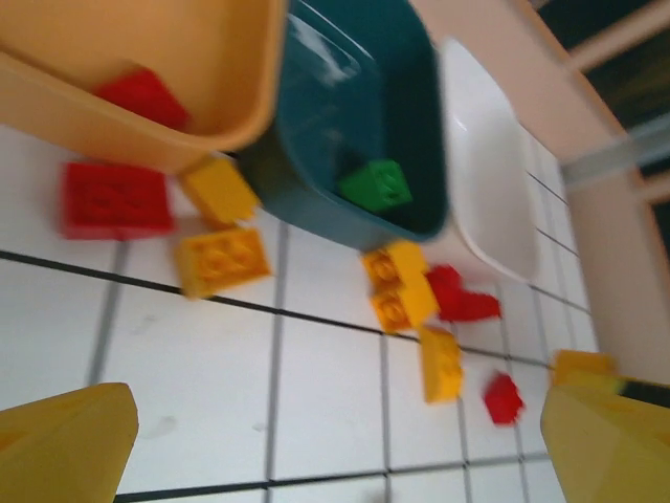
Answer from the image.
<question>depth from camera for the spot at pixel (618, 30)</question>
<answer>526 millimeters</answer>
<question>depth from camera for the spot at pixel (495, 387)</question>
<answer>403 millimeters</answer>
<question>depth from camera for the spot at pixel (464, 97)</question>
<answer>483 millimeters</answer>
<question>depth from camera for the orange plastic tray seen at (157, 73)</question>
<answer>254 millimeters</answer>
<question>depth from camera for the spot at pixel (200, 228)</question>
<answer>248 millimeters</answer>
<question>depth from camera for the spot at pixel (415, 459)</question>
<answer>314 millimeters</answer>
